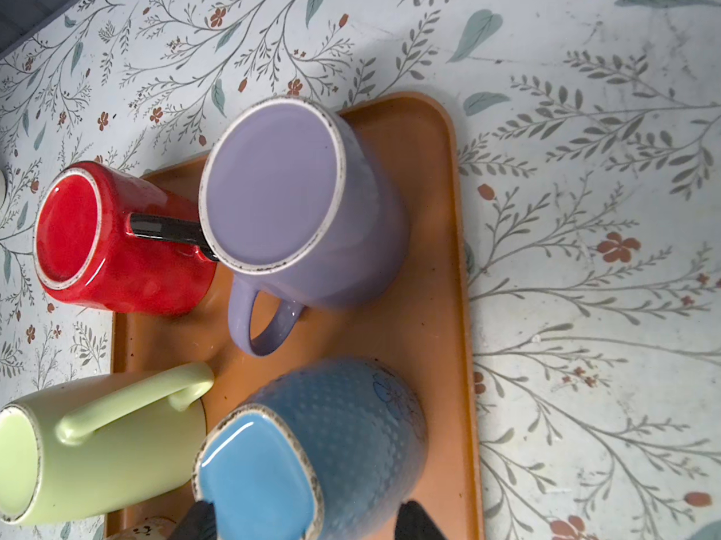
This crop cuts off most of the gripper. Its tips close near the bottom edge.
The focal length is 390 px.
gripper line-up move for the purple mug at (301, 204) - 0 mm to the left; 50 mm up
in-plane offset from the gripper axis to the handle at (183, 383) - 71 mm to the left; 55 mm down
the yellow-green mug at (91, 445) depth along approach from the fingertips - 90 mm
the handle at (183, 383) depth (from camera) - 228 mm
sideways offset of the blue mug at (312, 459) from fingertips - 3 mm to the right
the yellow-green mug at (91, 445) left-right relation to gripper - left
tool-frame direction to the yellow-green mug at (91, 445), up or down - down
